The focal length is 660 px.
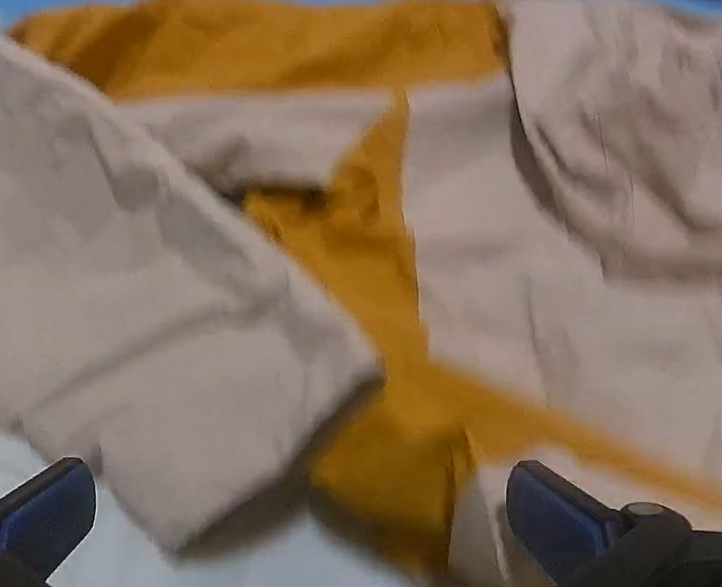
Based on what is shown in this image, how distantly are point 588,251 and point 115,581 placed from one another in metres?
0.292

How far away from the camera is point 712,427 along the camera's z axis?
276mm

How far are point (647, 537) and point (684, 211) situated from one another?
331 mm

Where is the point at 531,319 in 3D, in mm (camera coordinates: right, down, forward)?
(82, 12, 313)

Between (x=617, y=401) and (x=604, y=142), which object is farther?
(x=604, y=142)

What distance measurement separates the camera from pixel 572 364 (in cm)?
29.6

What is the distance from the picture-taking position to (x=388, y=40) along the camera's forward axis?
48.0 cm

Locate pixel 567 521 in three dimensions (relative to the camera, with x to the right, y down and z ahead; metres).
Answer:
(0.039, 0.042, 0.114)

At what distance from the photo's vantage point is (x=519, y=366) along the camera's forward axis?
0.956 ft

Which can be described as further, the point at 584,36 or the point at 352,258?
the point at 584,36

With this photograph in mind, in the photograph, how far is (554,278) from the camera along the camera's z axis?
0.336 metres

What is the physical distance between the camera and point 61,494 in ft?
0.373

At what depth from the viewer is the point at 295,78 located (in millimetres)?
442

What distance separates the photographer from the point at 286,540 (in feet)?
0.846

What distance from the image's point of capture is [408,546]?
0.246 meters

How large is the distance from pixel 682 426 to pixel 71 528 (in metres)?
0.260

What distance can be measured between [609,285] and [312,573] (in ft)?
0.701

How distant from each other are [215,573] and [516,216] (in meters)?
0.243

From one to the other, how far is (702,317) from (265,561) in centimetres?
26.0

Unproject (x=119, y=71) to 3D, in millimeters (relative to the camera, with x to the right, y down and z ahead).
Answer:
(-165, -155, 419)
